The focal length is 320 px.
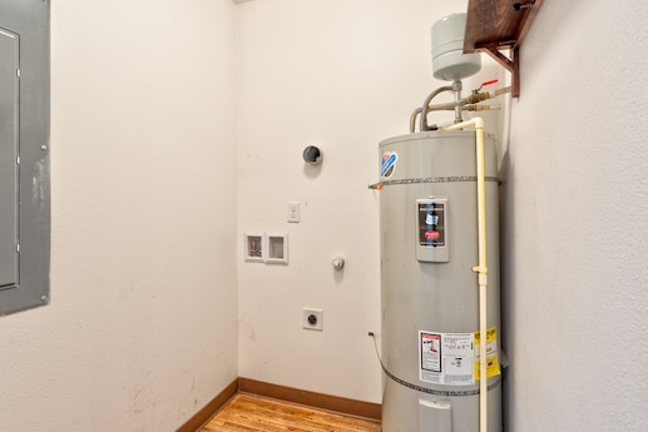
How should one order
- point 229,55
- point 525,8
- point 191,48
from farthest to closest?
point 229,55, point 191,48, point 525,8

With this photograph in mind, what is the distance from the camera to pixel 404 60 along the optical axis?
1718 mm

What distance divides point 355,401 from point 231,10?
247 cm

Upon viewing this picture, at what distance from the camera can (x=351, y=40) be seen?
1795 mm

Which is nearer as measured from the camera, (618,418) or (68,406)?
(618,418)

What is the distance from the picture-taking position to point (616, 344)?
55 centimetres

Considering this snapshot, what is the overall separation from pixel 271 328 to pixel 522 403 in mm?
1317

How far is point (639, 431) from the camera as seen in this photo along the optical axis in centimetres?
49

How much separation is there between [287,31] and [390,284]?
1.59m

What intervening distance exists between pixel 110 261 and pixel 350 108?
1395 millimetres

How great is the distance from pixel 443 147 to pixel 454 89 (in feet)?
1.31

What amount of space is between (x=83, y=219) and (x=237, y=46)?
145 cm

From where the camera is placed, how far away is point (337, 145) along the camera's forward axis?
1.86 m

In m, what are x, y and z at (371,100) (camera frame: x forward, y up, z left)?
(1.79, 0.65, -0.26)

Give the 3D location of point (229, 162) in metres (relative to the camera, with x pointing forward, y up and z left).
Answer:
(1.99, 0.34, 0.59)

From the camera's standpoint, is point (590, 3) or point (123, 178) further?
point (123, 178)

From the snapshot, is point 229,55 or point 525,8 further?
point 229,55

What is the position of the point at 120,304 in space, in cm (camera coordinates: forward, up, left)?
(129, -36, 82)

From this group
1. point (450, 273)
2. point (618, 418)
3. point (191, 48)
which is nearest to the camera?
point (618, 418)

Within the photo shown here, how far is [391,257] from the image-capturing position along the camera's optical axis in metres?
1.38

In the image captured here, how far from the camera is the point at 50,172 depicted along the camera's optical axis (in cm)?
102

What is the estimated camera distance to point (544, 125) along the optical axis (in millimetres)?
907

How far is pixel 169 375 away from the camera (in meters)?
1.55
